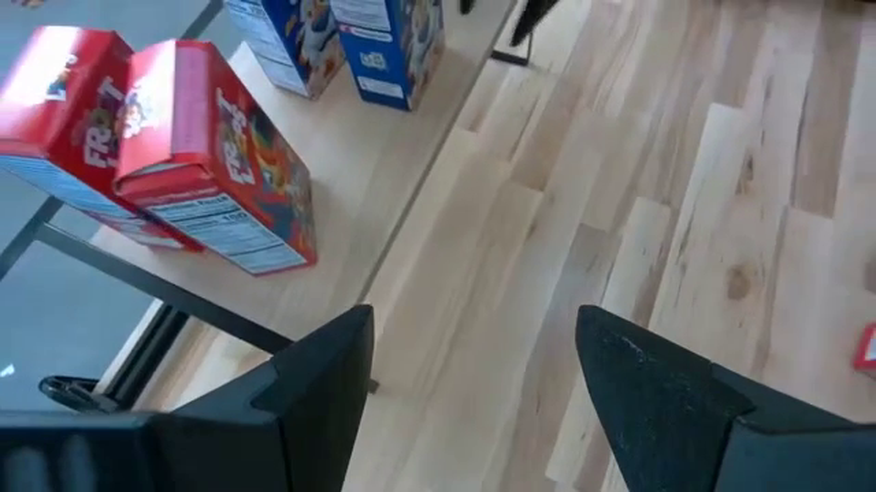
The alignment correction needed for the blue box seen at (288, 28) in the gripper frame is 10.8 centimetres to the left and 9.3 centimetres up.
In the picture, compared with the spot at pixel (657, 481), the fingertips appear higher.
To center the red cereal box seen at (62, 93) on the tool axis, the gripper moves 17.9 centimetres to the left and 5.4 centimetres up.
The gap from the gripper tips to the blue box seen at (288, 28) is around 25.7 centimetres.
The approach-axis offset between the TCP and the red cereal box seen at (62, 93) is 11.0 centimetres.
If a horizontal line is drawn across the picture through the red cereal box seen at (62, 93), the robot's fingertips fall below it.
